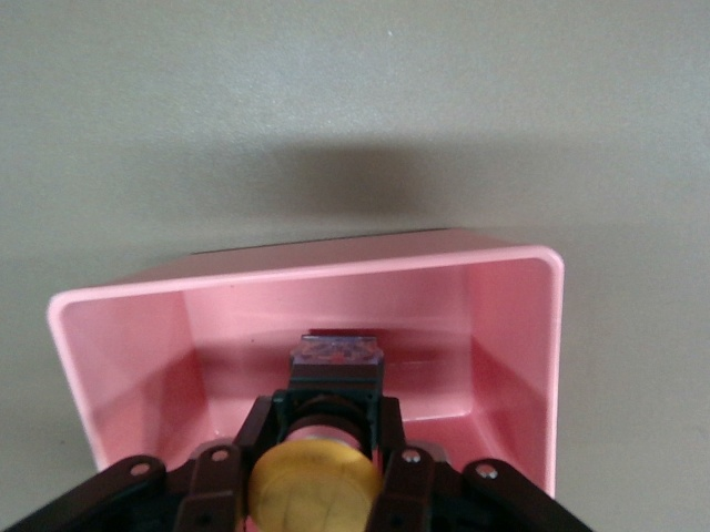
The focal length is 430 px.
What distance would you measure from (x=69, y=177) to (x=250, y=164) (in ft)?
0.253

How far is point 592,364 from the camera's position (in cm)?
20.8

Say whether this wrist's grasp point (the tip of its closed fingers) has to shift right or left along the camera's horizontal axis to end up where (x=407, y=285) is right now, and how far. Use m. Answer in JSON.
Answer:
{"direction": "right", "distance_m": 0.033}

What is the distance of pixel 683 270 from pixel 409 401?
0.141 m

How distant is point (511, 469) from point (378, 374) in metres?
0.059

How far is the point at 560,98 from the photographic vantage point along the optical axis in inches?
6.92

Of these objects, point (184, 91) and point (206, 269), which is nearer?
point (206, 269)

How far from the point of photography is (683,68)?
6.84 inches

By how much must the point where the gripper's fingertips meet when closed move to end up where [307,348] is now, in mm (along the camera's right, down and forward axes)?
(-9, -27, 9)

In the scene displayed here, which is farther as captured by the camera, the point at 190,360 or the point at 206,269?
the point at 190,360

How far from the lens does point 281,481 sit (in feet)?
0.359

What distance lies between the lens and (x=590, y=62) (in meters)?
0.172

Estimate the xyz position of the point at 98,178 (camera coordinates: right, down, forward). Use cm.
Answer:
(-11.0, -3.8, 18.0)

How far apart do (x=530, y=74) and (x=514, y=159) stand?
3.4cm

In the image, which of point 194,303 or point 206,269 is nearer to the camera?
point 206,269

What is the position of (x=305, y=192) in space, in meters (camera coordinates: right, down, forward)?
(-0.022, -0.032, 0.183)

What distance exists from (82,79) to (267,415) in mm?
151

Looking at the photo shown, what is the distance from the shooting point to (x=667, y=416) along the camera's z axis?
21.7 cm

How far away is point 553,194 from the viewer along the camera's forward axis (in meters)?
0.186

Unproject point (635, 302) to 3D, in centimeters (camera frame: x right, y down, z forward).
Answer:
(13.0, 1.6, 20.0)

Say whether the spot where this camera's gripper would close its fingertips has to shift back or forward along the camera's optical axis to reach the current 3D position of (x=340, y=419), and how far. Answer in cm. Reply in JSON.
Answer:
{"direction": "back", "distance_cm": 3.1}

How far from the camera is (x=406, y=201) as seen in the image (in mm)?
185

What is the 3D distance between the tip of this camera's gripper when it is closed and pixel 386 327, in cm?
5.3

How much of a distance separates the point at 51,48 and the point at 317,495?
191 millimetres

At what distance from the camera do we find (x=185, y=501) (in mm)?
93
